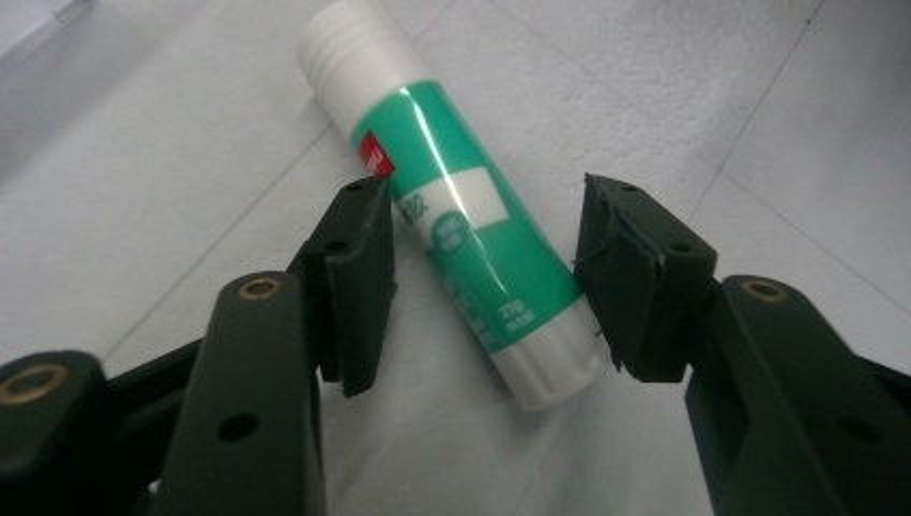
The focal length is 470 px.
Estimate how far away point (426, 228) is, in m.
0.096
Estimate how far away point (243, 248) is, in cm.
11.0
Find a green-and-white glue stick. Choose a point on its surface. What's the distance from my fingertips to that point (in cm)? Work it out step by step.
Where the fingertips would meet: pixel (476, 237), depth ≈ 10.8 cm
Green-and-white glue stick: pixel (510, 282), depth ≈ 9.1 cm
Ahead = object depth - fingertip depth = 9.1 - 10.8 = -1.7 cm
Right of the fingertips ≈ 0.6 cm
Down from the fingertips ≈ 0.9 cm
Distance = sqrt(ahead^2 + right^2 + down^2) = sqrt((-1.7)^2 + 0.6^2 + 0.9^2) = 2.0 cm
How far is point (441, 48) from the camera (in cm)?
13.1
